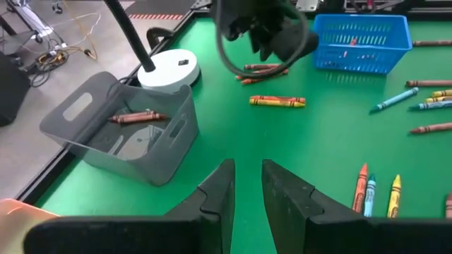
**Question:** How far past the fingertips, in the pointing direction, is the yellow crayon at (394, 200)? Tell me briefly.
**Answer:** About 11.9 cm, forward only.

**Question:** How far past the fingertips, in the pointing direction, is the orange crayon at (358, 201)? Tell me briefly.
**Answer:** About 12.2 cm, forward only.

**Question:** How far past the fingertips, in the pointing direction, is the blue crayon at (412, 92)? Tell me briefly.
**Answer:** About 25.7 cm, forward only.

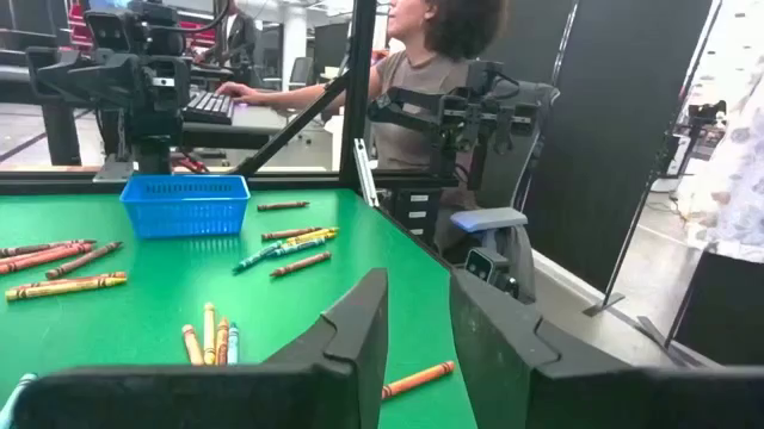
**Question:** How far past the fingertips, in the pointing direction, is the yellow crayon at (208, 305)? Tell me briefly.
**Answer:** About 22.0 cm, forward only.

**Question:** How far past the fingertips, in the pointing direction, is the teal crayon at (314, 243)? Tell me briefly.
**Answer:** About 39.7 cm, forward only.

